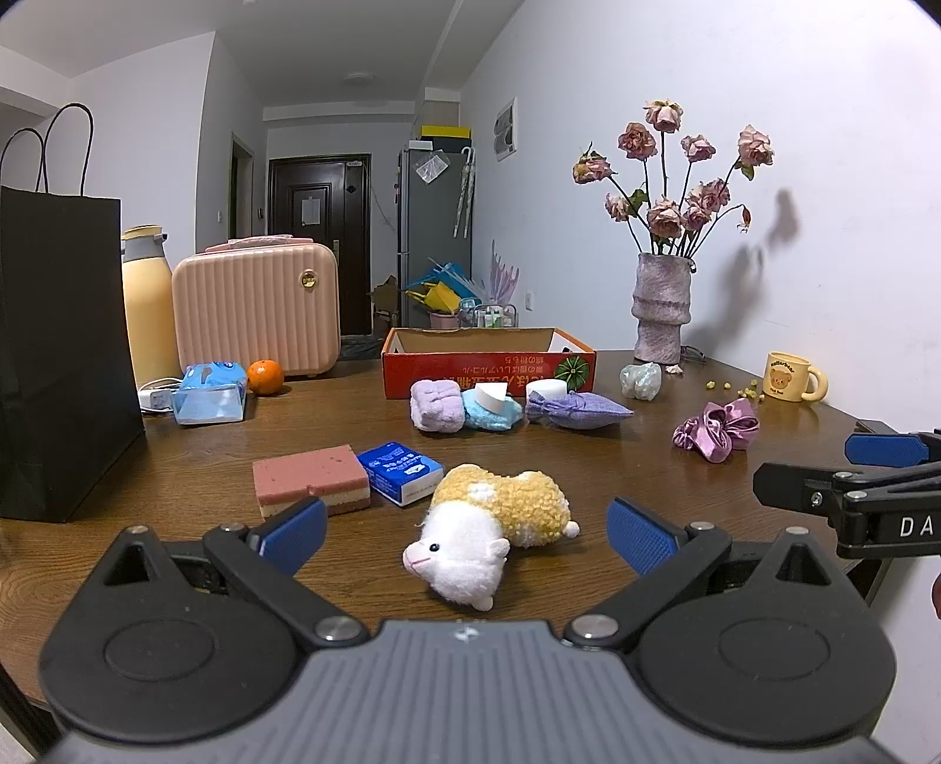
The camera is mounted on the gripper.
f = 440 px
Which half, bottom or top, does the pink sponge at (312, 479) occupy after the frame is given a three-quarter turn clockwise? Format: JSON
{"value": "bottom"}
If the lavender drawstring pouch at (577, 409) were turned to face the pink sponge at (312, 479), would it be facing to the left or right in the photo? Format: JSON
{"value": "left"}
If the lavender drawstring pouch at (577, 409) were mistakenly moved to exactly where the small blue tissue pack at (400, 473) is, would it shift to the right or left? Format: JSON
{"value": "left"}
